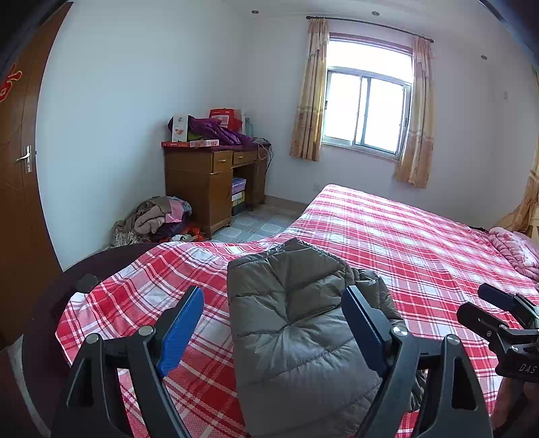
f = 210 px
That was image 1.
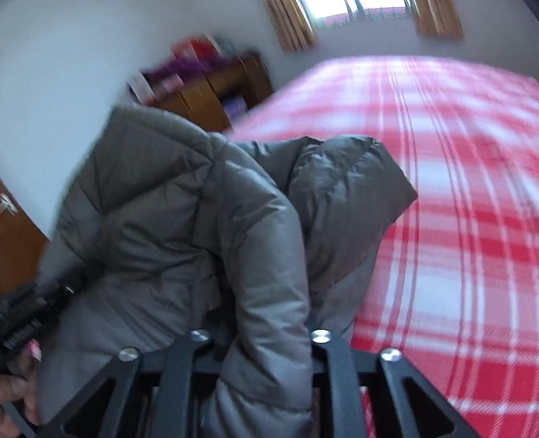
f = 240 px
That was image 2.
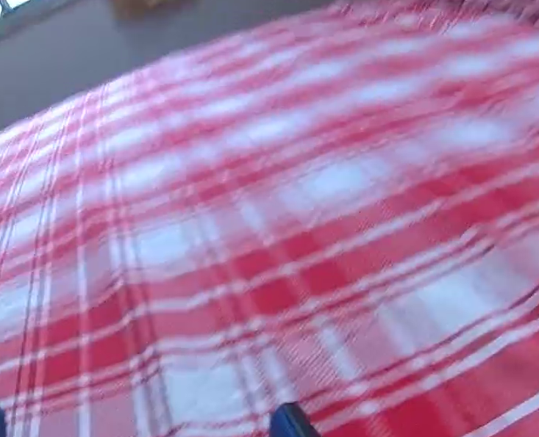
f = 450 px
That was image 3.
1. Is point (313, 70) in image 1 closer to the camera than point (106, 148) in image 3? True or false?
false
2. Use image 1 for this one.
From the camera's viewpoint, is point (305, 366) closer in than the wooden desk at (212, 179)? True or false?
true
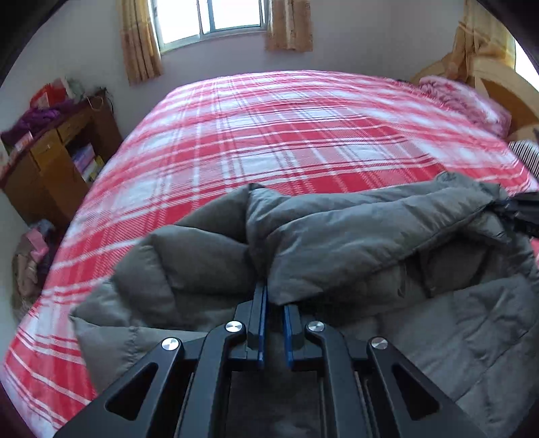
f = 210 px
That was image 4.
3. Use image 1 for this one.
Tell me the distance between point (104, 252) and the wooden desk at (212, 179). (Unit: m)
1.20 meters
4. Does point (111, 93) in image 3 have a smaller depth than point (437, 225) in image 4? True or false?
false
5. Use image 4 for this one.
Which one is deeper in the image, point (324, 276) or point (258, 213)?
point (258, 213)
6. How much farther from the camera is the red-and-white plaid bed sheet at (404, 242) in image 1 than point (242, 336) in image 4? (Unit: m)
0.65 meters
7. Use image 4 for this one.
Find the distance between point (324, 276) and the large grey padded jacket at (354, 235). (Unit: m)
0.03 meters
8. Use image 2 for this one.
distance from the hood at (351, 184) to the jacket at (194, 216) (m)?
0.10 meters
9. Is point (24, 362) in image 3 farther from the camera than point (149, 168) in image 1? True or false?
false
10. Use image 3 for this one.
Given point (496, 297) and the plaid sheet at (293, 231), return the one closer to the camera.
point (496, 297)
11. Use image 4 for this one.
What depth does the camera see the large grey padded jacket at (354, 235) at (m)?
0.10 meters
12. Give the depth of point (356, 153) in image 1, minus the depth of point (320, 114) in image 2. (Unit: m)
1.59 meters
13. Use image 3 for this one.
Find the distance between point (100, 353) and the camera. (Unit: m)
0.29 meters
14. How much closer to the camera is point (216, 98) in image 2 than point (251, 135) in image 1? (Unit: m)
0.81 meters
